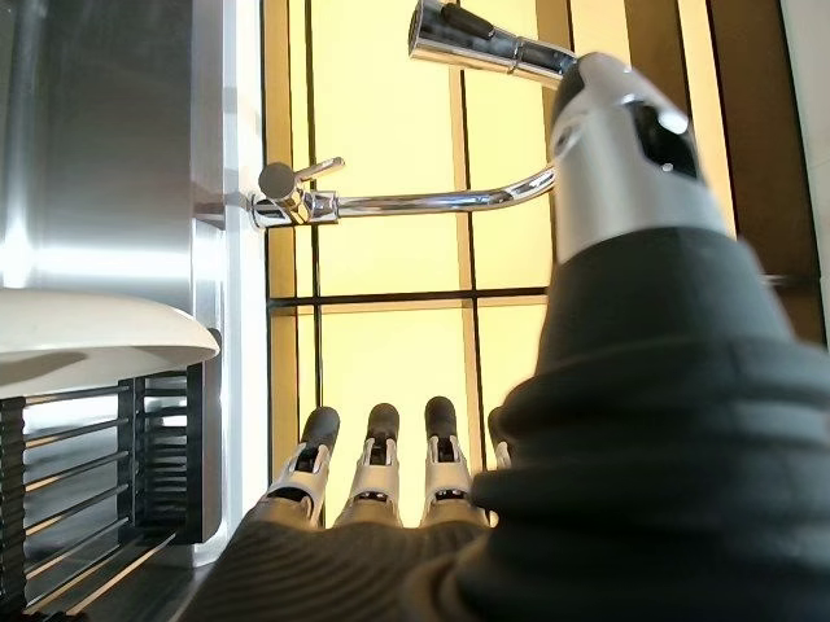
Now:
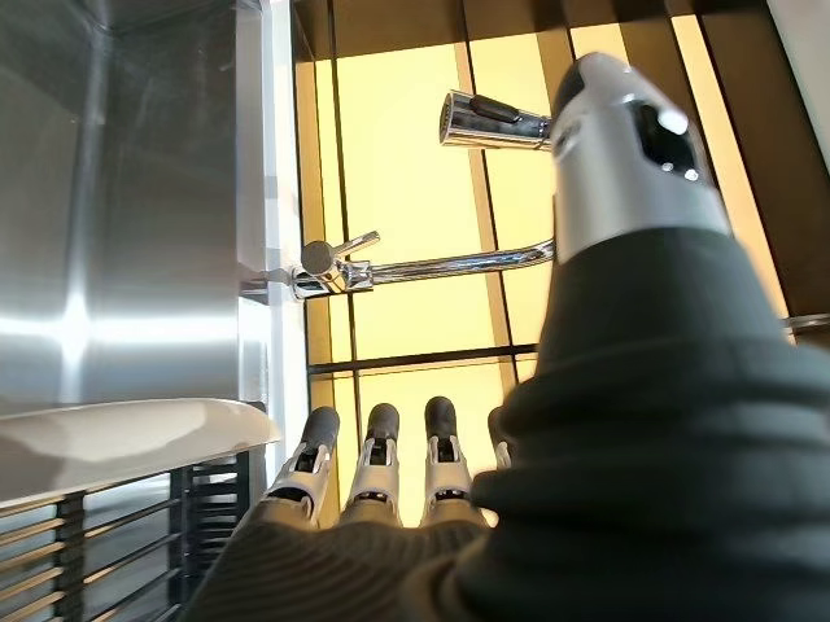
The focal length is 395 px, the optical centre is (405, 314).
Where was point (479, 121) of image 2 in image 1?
[450, 32]
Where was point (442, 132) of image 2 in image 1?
[411, 42]
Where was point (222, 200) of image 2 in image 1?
[175, 111]
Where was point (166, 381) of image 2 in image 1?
hidden
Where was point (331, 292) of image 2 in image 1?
[293, 222]
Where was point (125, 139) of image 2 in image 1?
[67, 35]
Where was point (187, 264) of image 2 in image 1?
[137, 181]
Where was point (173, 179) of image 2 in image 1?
[120, 84]
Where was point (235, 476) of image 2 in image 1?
[186, 399]
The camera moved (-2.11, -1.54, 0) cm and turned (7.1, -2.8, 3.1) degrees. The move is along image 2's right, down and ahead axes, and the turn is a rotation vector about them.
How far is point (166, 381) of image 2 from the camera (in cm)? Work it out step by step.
Match in image 1: hidden, so can't triangulate
Estimated depth: about 39.3 cm
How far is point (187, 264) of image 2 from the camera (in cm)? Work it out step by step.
Match in image 1: (137, 181)
Lens distortion: small
Without the rotation = (137, 181) rotated by (-7.1, 2.8, -3.1) degrees = (167, 250)
Disparity in x = 167 - 187 = -20 px
Pixels from centre = 167 - 405 = -238 px
Depth = (focal length * move right - pixels from centre * move ahead) / disparity = (395 * (-2.11) - (-238) * 0) / (-20) = (-833.45 - 0) / (-20) = -833.45 / (-20) = 41.7 cm
